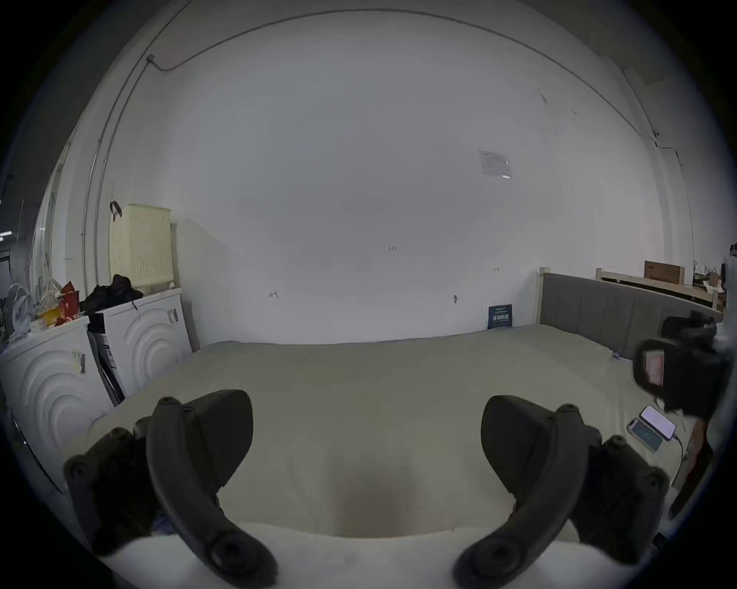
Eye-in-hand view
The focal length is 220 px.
Operator: The point at column 324, row 129 is how far from the camera? Answer in a sentence.
Robot: The estimated depth of the point at column 324, row 129 from the camera is 955 mm.
Operator: The point at column 470, row 448 is how far from the camera? Answer in a sentence.
Robot: The estimated depth of the point at column 470, row 448 from the camera is 372 mm.
Operator: The point at column 310, row 479 is how far from the camera? Answer in a sentence.
Robot: The estimated depth of the point at column 310, row 479 from the camera is 323 mm.
